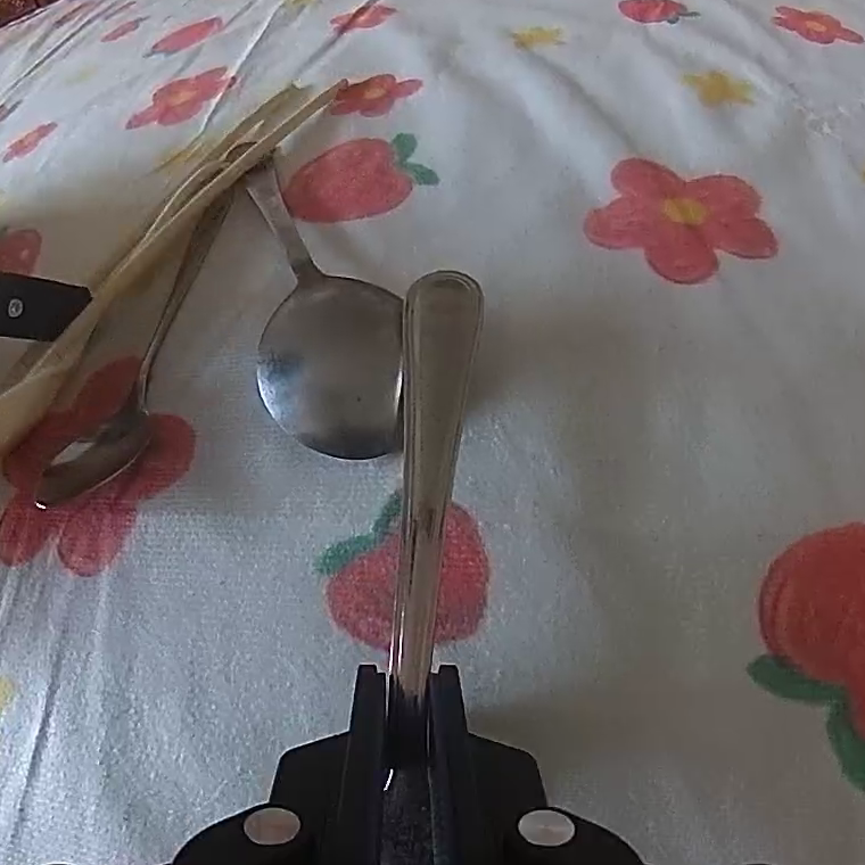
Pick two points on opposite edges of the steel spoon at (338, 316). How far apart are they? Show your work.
Real size ≈ 3.3 cm
Endpoints: (268, 319), (403, 314)
Size in the image = sqrt((403 - 268)^2 + (319 - 314)^2) = 135 px
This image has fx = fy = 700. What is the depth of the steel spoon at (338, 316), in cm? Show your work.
Depth = focal length * real size / size in the image = 700 * 3.3 / 135 = 17.1 cm
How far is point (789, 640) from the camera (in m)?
0.120
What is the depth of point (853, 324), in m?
0.148
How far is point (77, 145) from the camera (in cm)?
28.8
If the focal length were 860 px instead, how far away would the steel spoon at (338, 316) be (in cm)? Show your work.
Depth = focal length * real size / size in the image = 860 * 3.3 / 135 = 21.0 cm
